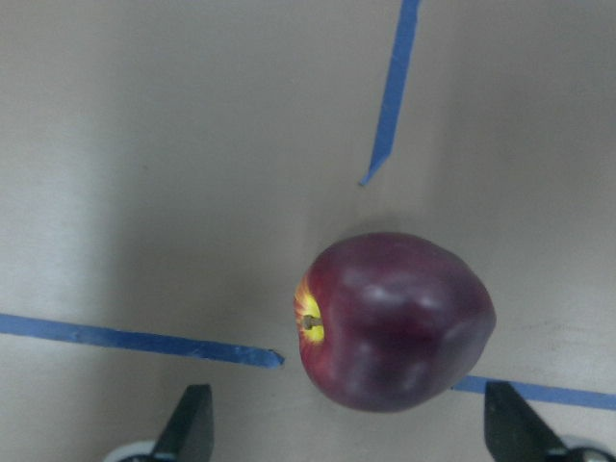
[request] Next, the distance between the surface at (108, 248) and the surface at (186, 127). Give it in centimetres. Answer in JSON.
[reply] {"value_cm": 7.2}
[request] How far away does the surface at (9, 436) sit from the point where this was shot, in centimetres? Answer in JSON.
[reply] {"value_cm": 23.1}
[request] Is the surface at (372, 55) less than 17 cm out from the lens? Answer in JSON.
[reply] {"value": false}
